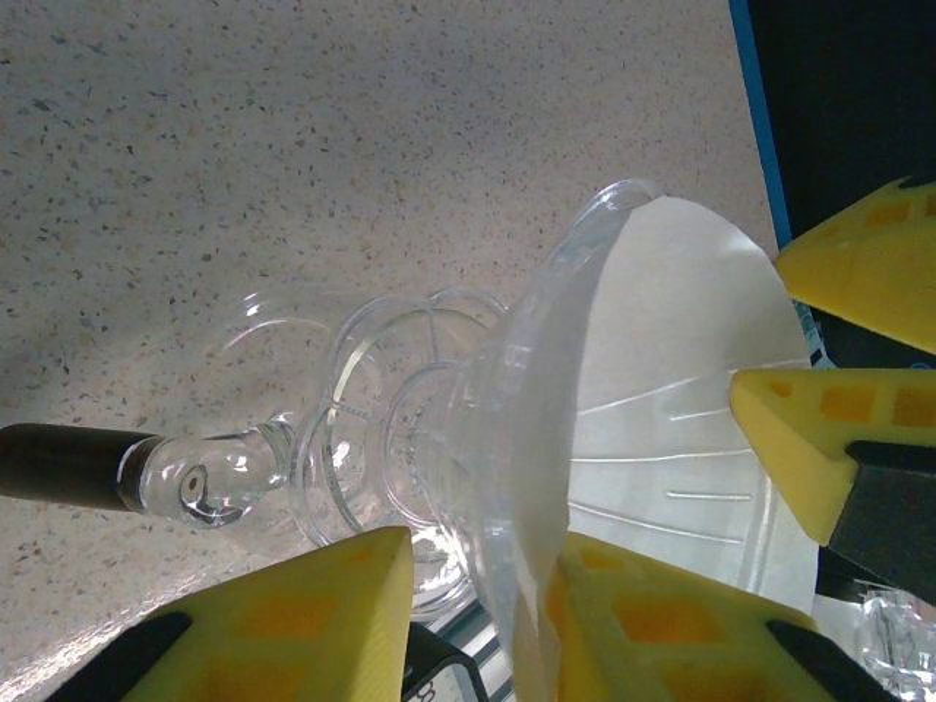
(1) Give the horizontal offset in the image from the fingertips to the brown handle at (50,461).
Solution: left by 11.3 cm
(2) How far is it, along the gripper's heading, from the fingertips to the brown handle at (50,461)?
Solution: 5.0 cm
